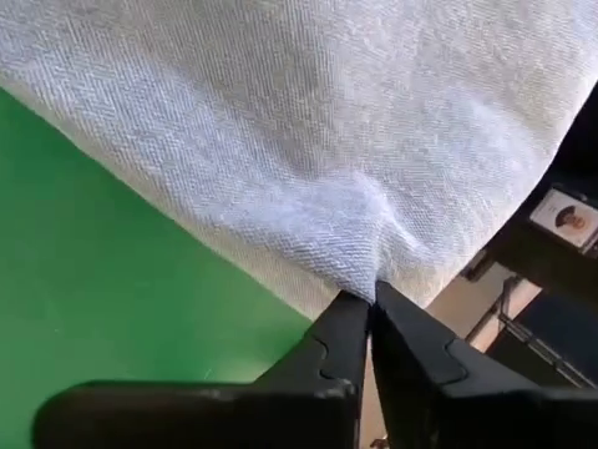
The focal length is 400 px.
Input: Which one is closer to the lens, the spot at (299, 149) or the spot at (355, 314), in this image? Answer in a sentence.
Output: Pretty sure it's the spot at (355, 314).
Input: In the actual world, the spot at (338, 270) is how far from the spot at (261, 251), in centimetres? Tell me briefly.
Output: Roughly 2.3 centimetres.
Input: From the camera, how far is the spot at (261, 251), in centimetres? Answer in a sentence.
Output: Its depth is about 11.0 centimetres.
